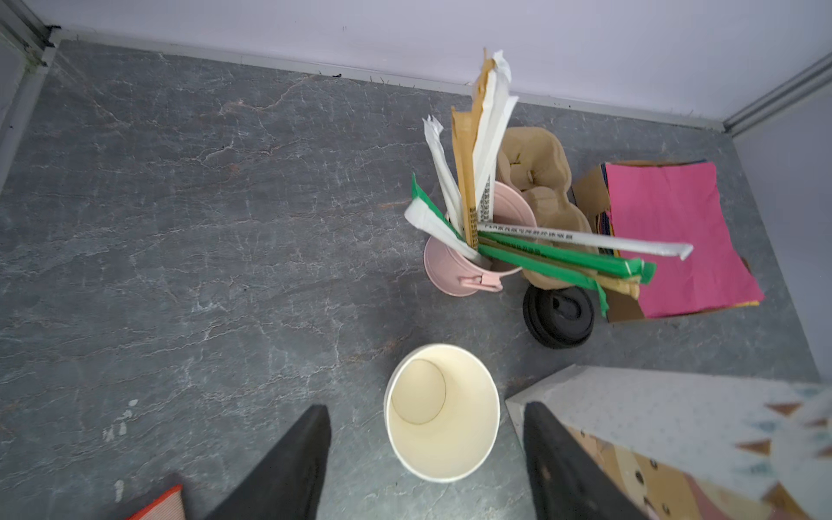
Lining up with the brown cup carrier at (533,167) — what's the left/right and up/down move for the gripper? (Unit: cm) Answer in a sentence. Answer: The lateral and vertical move bringing the gripper in line with the brown cup carrier at (533,167) is 16.8 centimeters to the right and 0.3 centimeters up.
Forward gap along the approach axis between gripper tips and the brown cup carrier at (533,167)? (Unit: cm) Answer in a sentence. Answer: Ignoring sideways offset, the brown cup carrier at (533,167) is ahead of the fingertips along the tool axis by 37.9 centimeters.
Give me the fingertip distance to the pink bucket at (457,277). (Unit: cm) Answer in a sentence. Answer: From the end effector fingertips to the pink bucket at (457,277) it is 22.2 centimeters.
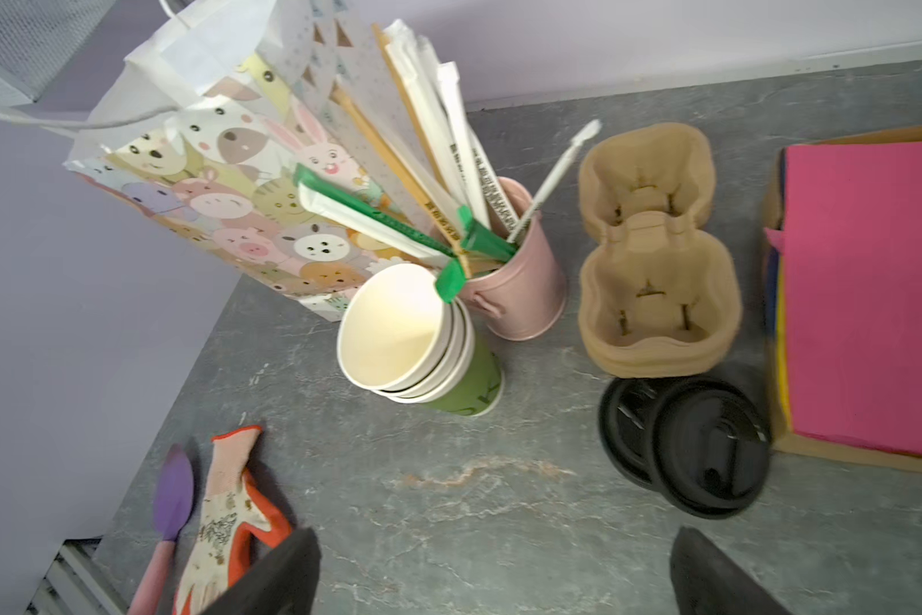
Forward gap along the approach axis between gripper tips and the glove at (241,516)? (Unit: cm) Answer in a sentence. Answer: Ignoring sideways offset, the glove at (241,516) is ahead of the fingertips along the tool axis by 22.2 centimeters.
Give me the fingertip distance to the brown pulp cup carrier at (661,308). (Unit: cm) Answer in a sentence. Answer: From the end effector fingertips to the brown pulp cup carrier at (661,308) it is 27.0 centimeters.
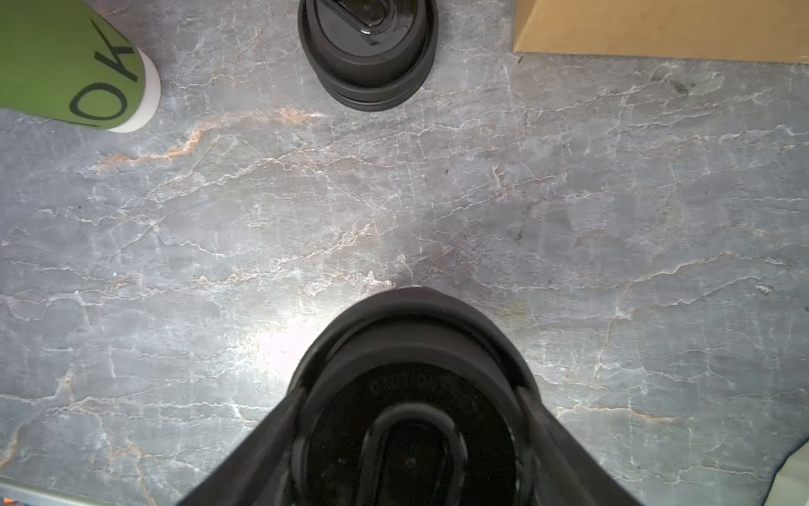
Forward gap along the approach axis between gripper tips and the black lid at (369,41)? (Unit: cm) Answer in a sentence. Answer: Ignoring sideways offset, the black lid at (369,41) is ahead of the fingertips along the tool axis by 13.5 centimeters.
